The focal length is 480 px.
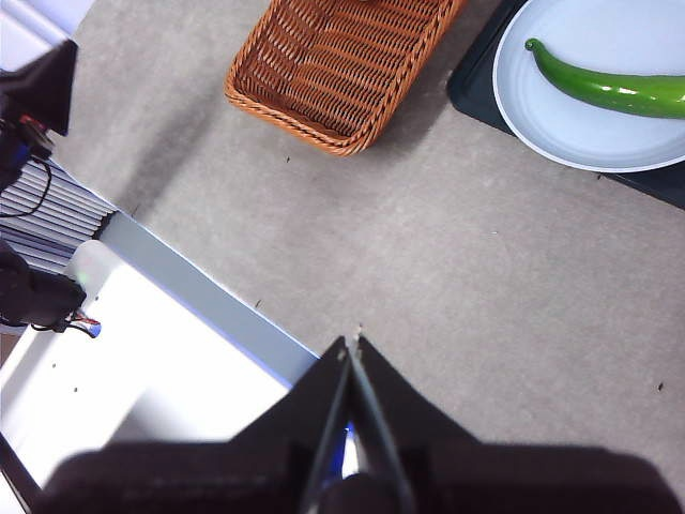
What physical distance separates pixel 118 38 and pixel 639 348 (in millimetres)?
754

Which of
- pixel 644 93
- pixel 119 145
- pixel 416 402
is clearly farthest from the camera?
pixel 119 145

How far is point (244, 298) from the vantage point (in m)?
0.496

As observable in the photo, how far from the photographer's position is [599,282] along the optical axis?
1.220 feet

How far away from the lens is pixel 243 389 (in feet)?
1.602

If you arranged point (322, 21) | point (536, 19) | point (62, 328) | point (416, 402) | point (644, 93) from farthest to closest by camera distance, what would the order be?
point (62, 328)
point (322, 21)
point (536, 19)
point (644, 93)
point (416, 402)

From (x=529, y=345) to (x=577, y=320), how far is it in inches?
1.58

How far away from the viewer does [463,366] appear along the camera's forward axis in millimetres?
395

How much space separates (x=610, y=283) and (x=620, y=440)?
4.45 inches

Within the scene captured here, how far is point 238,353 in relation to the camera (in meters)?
0.505

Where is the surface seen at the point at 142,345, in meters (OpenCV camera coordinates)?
(-0.232, 0.100, 0.541)

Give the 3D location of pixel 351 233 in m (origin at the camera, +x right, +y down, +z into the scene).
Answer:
(0.000, -0.021, 0.469)

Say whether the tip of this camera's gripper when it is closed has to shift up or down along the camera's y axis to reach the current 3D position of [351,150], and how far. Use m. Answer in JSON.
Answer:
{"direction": "up", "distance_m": 0.122}

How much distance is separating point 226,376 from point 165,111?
1.147 feet

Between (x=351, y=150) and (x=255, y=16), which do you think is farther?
(x=255, y=16)

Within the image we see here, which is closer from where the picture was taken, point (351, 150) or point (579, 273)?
point (579, 273)

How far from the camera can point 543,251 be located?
39.5 centimetres

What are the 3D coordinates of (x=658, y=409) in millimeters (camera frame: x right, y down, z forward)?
(213, 107, 336)

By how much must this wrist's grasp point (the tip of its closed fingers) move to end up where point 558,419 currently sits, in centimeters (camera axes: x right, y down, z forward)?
(15.2, 9.2, 23.6)

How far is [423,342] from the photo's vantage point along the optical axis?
1.356 feet

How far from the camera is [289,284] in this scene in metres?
0.480

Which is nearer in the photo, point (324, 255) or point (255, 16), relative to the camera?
point (324, 255)

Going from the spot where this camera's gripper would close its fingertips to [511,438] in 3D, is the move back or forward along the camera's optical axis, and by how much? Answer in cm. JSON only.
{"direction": "forward", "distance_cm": 24.5}

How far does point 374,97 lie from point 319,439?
1.465ft

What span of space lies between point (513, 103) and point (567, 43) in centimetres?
7.2

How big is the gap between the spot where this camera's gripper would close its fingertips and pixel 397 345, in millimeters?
304

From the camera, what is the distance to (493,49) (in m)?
0.458
